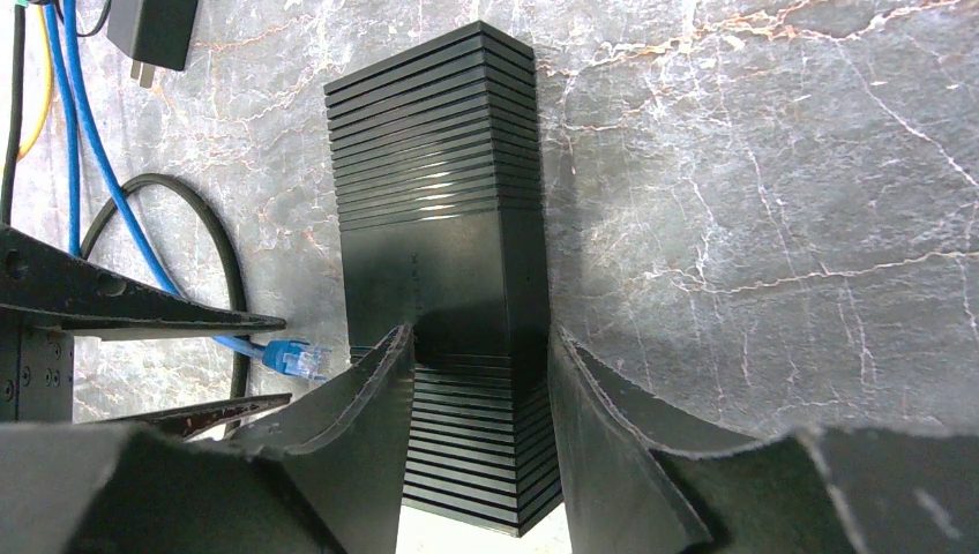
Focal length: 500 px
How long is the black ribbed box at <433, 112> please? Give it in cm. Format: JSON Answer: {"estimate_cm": 13.9}
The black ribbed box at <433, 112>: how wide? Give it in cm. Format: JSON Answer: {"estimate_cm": 6.6}
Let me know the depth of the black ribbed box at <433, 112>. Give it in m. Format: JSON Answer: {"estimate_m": 0.141}
